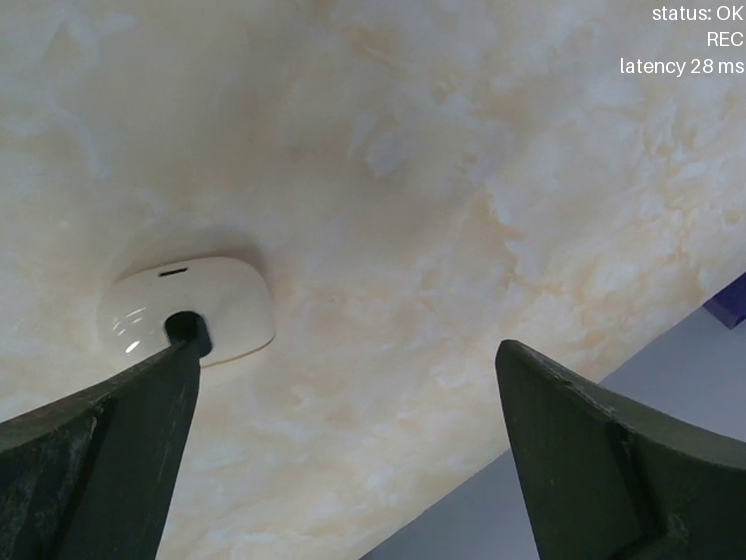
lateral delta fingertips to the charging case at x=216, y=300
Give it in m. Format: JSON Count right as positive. {"right_m": -0.044}
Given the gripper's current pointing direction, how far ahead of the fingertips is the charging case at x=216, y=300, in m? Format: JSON {"value_m": 0.023}
